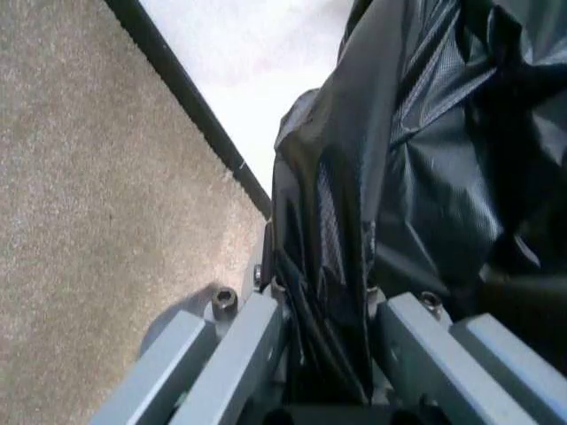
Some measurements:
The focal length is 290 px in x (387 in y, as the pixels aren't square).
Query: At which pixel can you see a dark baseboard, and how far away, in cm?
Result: (x=190, y=98), 52 cm
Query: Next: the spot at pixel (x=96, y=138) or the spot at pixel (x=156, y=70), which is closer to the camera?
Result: The spot at pixel (x=96, y=138) is closer to the camera.
